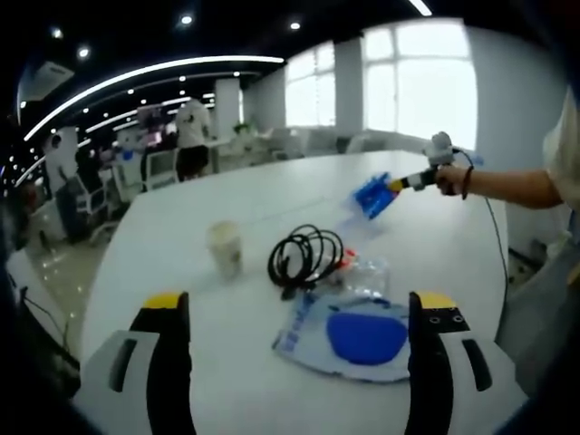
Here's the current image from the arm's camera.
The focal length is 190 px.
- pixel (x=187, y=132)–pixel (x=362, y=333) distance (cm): 266
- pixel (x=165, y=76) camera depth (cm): 302
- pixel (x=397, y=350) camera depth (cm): 17
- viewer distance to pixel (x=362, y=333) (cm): 20
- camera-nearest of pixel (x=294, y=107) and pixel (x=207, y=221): pixel (x=207, y=221)
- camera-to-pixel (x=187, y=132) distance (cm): 204
